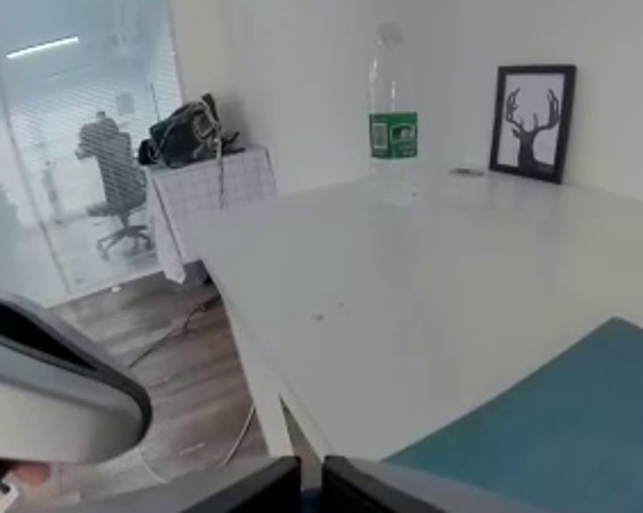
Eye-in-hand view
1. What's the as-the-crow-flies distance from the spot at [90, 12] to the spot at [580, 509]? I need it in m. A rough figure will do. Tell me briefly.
distance from the spot at [90, 12] to the spot at [580, 509] is roughly 2.62 metres
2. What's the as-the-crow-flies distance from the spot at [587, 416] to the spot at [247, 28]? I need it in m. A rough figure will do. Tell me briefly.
distance from the spot at [587, 416] to the spot at [247, 28] is roughly 1.85 metres
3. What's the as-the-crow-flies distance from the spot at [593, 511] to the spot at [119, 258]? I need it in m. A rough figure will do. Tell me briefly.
distance from the spot at [593, 511] to the spot at [119, 258] is roughly 2.54 metres
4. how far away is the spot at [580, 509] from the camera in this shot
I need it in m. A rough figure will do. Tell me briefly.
The distance from the camera to the spot at [580, 509] is 0.09 metres.
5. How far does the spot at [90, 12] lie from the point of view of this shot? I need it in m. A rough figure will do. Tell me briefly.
Relative to the camera, the spot at [90, 12] sits at a depth of 1.62 metres.
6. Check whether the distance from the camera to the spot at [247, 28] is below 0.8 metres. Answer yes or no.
no
